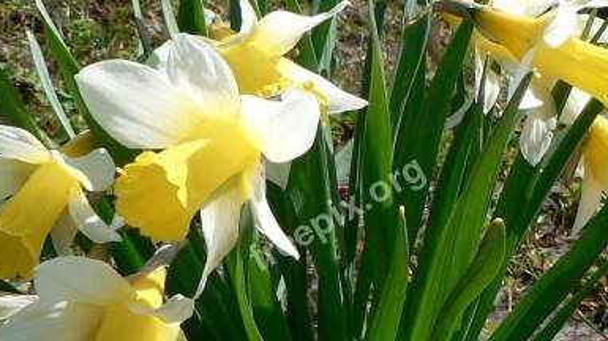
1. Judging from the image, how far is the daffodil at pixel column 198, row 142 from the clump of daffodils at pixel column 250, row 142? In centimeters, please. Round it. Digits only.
2
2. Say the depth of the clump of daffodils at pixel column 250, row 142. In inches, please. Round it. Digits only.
18
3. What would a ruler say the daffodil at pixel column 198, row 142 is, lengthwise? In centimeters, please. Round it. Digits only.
9
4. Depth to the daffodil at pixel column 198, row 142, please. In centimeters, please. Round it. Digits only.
46
